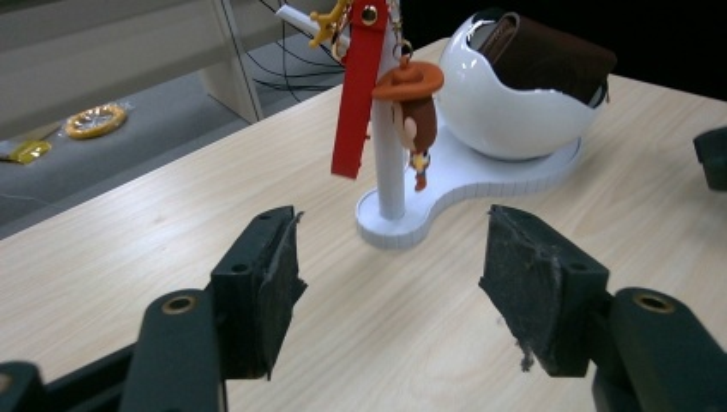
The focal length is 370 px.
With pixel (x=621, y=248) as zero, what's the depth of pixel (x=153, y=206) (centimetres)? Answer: Subtracting the depth of pixel (x=621, y=248) from that of pixel (x=153, y=206) gives 7.8 centimeters.
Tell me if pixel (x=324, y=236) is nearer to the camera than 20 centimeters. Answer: nope
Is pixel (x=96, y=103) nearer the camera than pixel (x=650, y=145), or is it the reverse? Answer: Of pixel (x=96, y=103) and pixel (x=650, y=145), the lower depth value goes to pixel (x=650, y=145).
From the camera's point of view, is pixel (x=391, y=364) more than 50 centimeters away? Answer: nope
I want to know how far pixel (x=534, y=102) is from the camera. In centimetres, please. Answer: The estimated depth of pixel (x=534, y=102) from the camera is 25.6 centimeters.
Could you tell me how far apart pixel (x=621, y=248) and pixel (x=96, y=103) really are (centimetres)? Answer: Pixel (x=96, y=103) lies at a distance from pixel (x=621, y=248) of about 156.0 centimeters.
